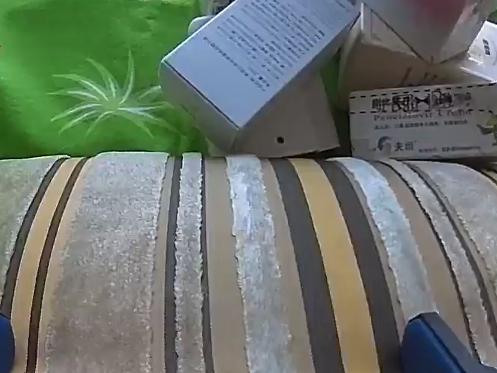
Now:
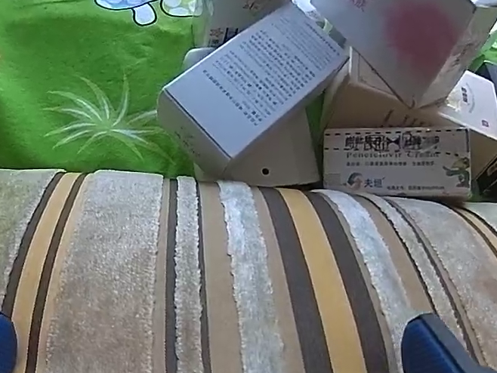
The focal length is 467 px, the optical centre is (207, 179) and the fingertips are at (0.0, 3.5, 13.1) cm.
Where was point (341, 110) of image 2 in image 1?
[358, 70]
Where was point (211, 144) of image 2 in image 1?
[218, 115]
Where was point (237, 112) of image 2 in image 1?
[243, 78]
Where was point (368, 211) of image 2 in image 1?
[388, 179]
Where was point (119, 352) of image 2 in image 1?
[117, 350]
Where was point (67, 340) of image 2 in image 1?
[64, 341]
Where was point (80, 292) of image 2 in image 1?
[76, 287]
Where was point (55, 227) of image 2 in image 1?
[52, 218]
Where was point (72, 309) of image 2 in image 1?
[69, 306]
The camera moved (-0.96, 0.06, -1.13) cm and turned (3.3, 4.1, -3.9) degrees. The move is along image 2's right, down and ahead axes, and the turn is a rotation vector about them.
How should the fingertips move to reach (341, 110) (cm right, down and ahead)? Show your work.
Same point in image 1: (358, 70)
Lens distortion: too large to triangulate
Estimated depth ≈ 22.8 cm
Right of the camera ≈ 6.8 cm
Down from the camera ≈ -3.5 cm
Offset = (right, down, depth) - fingertips = (6.8, -3.5, 22.8) - (0.0, 3.5, 13.1) = (6.8, -7.0, 9.7) cm
Is that point where the fingertips would close? no
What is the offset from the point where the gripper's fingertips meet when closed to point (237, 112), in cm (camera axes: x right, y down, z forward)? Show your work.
Same point in image 1: (243, 78)
Lens distortion: small
Corrected for the turn = (243, 78) rotated by (-3.3, -4.1, 3.9) degrees = (215, 108)
Disparity in x = 215 - 237 = -22 px
Pixels from centre = 215 - 207 = 8 px
Depth = (focal length * move right - pixels from centre * move ahead) / disparity = (467 * (-0.96) - 8 * (-1.13)) / (-22) = (-448.32 - (-9.04)) / (-22) = -439.28 / (-22) = 20.0 cm
Right of the camera = (x - centre x) * depth / focal length = (237 - 207) * 20.0 / 467 = 1.3 cm
Down from the camera = (y - centre y) * depth / focal length = (112 - 179) * 20.0 / 467 = -2.9 cm
Offset = (right, down, depth) - fingertips = (1.3, -2.9, 20.0) - (0.0, 3.5, 13.1) = (1.3, -6.4, 6.9) cm
Is that point where the fingertips would close? no
